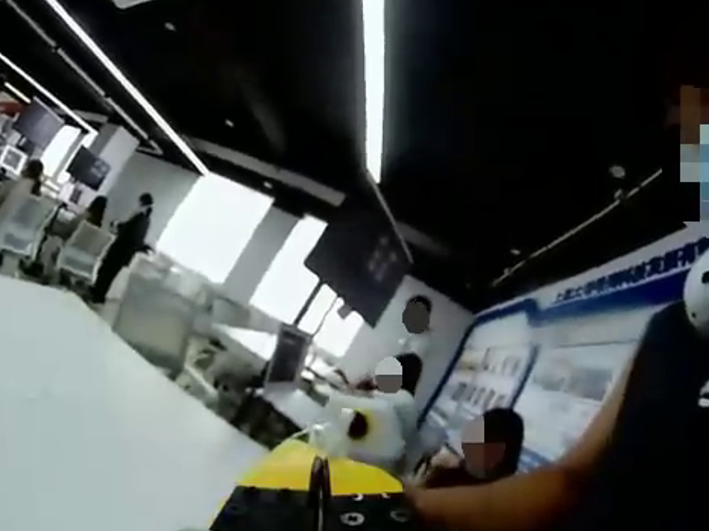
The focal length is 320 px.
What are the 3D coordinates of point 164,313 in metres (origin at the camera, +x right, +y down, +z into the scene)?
(-0.962, 0.224, 1.422)

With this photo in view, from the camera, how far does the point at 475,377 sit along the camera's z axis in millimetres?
3242

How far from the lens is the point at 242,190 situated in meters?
5.438

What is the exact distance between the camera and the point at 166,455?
469 mm

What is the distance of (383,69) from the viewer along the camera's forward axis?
1.567 metres

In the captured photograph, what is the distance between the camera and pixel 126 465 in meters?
0.365

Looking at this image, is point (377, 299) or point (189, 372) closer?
point (377, 299)

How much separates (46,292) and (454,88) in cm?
255.2

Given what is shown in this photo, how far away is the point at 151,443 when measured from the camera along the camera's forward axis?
0.474m

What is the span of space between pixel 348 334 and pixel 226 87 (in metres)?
3.637

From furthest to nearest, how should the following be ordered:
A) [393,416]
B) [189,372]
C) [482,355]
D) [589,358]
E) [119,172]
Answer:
[119,172], [482,355], [589,358], [189,372], [393,416]

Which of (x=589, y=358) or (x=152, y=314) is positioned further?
(x=589, y=358)

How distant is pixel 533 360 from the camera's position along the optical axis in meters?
2.285

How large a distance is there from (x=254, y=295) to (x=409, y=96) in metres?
3.815

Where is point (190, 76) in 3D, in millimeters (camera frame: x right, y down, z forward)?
(-1822, -2312, 2956)

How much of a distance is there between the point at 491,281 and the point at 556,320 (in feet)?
6.395

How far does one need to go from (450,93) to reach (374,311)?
5.761ft

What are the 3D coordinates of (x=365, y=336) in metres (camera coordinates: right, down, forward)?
(0.159, 1.004, 4.524)

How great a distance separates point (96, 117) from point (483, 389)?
8.112m

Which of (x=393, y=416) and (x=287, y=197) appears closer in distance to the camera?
(x=393, y=416)

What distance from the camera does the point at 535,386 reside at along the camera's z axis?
2.012m

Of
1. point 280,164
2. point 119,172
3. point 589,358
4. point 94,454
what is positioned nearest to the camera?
point 94,454

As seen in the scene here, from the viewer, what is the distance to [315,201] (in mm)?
4678
